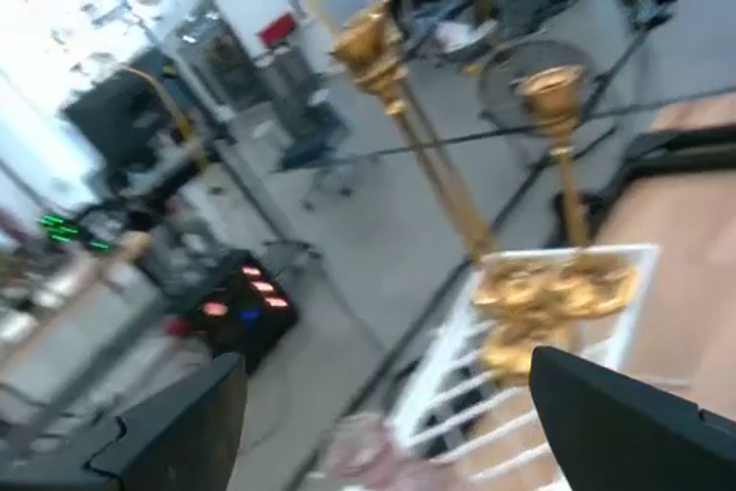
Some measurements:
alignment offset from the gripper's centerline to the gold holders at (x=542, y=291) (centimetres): right 14, then down 8
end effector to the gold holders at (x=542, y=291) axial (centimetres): 25
